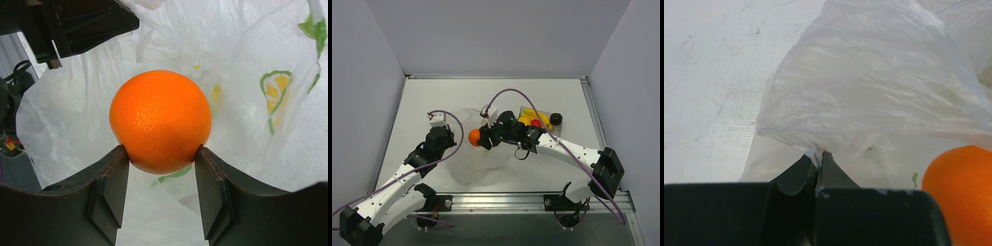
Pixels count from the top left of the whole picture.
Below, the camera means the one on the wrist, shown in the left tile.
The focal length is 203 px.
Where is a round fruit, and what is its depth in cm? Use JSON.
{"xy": [160, 120], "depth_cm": 12.9}
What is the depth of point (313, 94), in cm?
29.2
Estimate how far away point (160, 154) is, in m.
0.133
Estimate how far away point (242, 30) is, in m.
0.323
